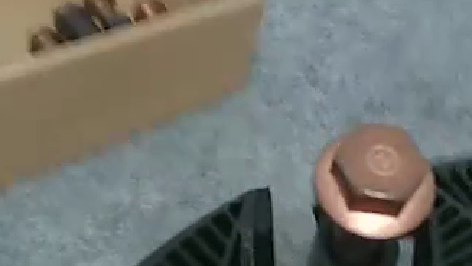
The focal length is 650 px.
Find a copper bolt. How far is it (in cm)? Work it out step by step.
Position in the image: (374, 177)
Opposite edges: (341, 138), (409, 231)
Size in pixels = sqrt((409 - 341)**2 + (231 - 138)**2) = 115 px
Physical size ~ 2.0 cm
Distance from the camera = focal length * physical size / size in pixels = 650 * 2.0 / 115 = 11.3 cm
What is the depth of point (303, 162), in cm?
35.8
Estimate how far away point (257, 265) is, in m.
0.119
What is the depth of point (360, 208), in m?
0.113
